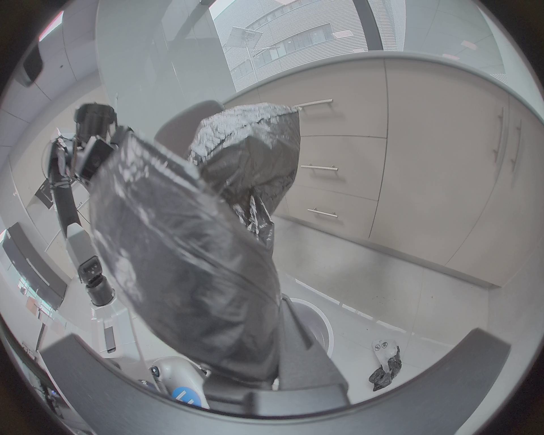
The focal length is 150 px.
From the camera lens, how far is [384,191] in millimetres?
418

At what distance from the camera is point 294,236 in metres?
0.901

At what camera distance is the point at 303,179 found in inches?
25.06

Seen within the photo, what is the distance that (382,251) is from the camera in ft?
2.108

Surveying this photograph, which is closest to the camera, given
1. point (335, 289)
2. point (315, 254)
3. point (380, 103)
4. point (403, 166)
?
point (380, 103)

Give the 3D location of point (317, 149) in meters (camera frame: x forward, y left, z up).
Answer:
(0.496, -0.166, 0.251)

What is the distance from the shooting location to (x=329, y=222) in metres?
0.702

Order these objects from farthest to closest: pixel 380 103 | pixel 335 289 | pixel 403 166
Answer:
1. pixel 335 289
2. pixel 403 166
3. pixel 380 103

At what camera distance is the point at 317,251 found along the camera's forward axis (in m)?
0.772

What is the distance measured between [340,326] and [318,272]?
0.269 meters

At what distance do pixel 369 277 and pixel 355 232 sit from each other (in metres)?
0.221

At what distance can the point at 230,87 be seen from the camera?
102.1 centimetres

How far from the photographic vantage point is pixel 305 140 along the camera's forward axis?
1.645ft

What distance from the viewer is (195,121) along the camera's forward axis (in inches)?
19.27

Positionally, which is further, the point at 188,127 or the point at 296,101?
the point at 188,127

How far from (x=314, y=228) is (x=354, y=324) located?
0.574m

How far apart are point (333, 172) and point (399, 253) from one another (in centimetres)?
52.7

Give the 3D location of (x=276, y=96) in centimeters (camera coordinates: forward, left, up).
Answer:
(43.9, -1.8, 43.9)

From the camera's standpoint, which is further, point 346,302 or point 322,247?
point 322,247

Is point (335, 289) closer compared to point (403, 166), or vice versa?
point (403, 166)

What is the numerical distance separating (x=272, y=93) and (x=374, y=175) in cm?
46.0

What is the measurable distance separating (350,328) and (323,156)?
668mm

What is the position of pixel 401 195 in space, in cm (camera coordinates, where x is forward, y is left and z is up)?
(38.2, -42.6, 7.3)
